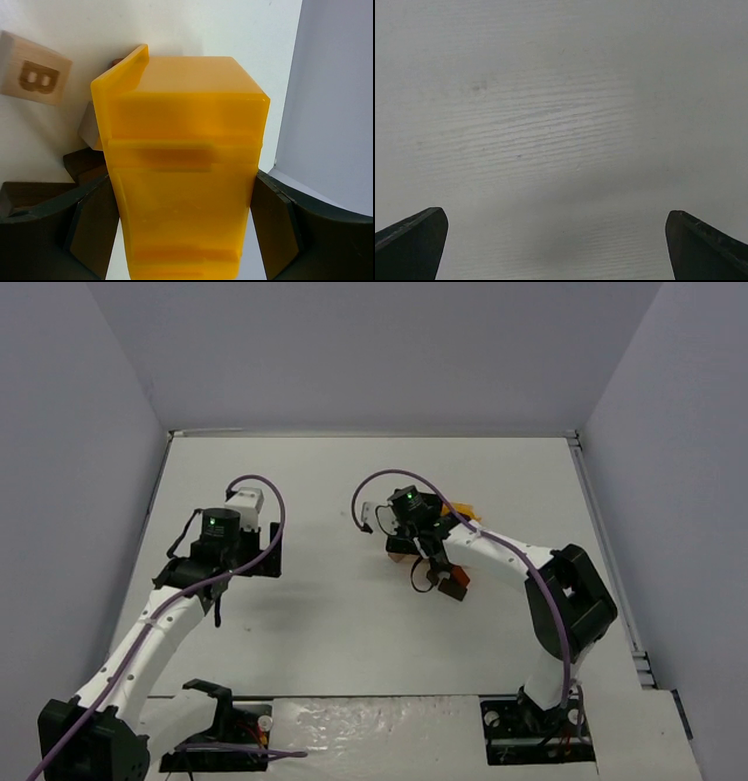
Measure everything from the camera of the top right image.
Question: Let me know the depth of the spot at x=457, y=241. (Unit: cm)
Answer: Depth: 28.0 cm.

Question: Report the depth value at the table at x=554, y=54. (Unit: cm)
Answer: Close to 28.7 cm.

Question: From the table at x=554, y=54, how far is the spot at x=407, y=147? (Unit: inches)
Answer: approx 5.2 in

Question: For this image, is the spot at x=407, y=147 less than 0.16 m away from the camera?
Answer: Nope

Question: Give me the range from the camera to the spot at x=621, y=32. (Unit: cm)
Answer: I'd say 28.8 cm.

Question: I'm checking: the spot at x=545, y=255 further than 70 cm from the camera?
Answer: Nope

